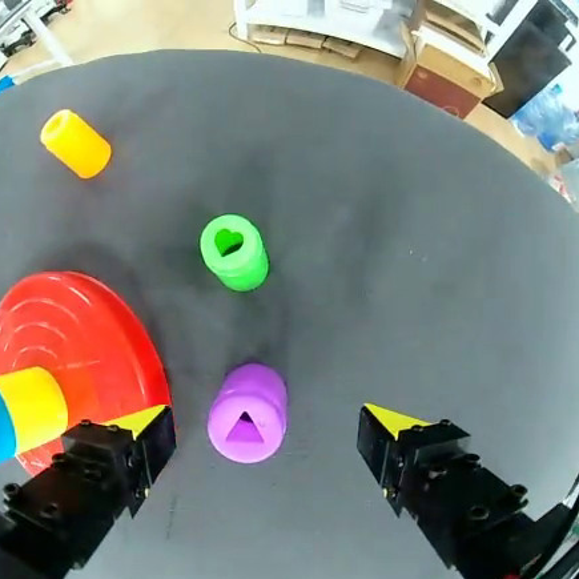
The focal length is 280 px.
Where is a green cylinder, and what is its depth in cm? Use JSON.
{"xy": [230, 240], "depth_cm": 11.7}
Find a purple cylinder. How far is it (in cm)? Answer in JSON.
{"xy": [248, 409], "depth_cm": 10.6}
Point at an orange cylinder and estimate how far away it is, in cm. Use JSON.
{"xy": [68, 136], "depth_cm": 11.6}
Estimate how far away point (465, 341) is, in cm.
15.5
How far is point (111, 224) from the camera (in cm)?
15.5
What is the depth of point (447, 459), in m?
0.060
